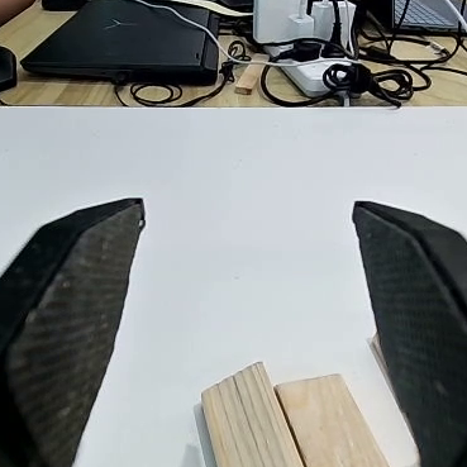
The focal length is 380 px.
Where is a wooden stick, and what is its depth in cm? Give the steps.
Pixel: (258, 461)
Endpoints: (216, 454), (288, 426)
Span in pixels = sqrt((288 - 216)^2 + (454 - 426)^2) = 77 px
True span ≈ 3.6 cm
Distance = focal length * true span / span in pixels = 380 * 3.6 / 77 = 17.8 cm
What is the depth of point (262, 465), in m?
0.171
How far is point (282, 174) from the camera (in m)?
0.379
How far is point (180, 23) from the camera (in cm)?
67.4
